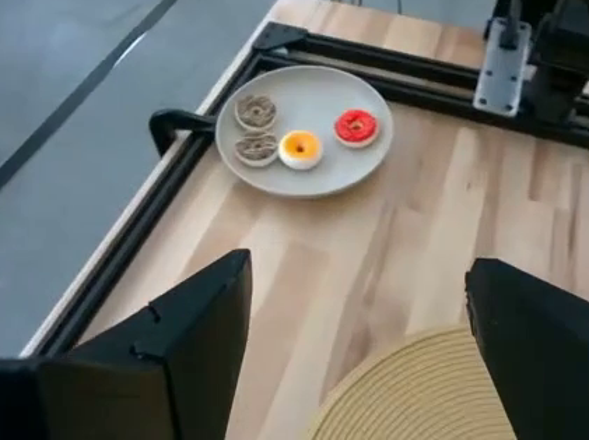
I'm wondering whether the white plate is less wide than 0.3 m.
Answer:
Yes
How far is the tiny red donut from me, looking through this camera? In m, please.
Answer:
0.524 m
